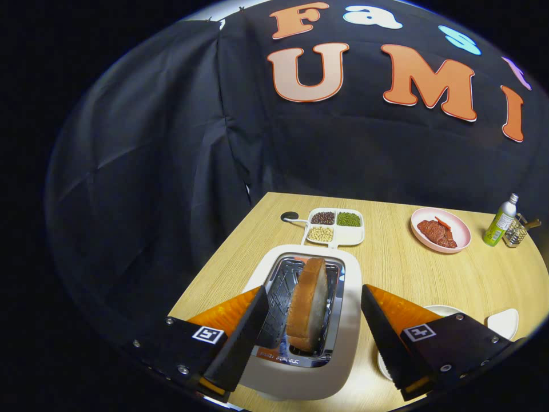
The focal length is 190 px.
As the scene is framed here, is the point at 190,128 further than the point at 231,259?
Yes

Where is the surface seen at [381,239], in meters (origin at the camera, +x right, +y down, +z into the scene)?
(0.270, 0.099, 0.418)

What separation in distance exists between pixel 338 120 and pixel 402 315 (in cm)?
68.9

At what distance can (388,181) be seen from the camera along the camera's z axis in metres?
0.62

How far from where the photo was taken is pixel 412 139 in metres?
0.48

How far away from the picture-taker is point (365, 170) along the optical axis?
64.3cm

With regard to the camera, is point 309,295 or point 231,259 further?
point 231,259

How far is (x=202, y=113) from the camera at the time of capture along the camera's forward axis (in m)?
0.65

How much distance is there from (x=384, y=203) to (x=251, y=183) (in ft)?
2.02

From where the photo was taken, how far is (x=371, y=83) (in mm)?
434

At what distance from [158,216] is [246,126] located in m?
0.57

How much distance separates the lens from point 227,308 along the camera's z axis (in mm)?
106

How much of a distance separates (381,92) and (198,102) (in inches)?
26.93

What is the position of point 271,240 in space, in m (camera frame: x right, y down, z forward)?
(-0.010, 0.101, 0.475)

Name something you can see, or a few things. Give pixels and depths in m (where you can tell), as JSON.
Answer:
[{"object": "pink plate", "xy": [459, 226], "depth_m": 0.358}, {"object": "white plate", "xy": [442, 310], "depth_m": 0.175}, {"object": "small glass holder", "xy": [518, 232]}, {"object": "white toaster", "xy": [345, 321], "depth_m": 0.125}, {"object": "small white dish", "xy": [504, 322]}]

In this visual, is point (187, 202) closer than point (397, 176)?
No

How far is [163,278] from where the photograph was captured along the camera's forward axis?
27.95 inches

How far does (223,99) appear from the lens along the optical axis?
0.67m
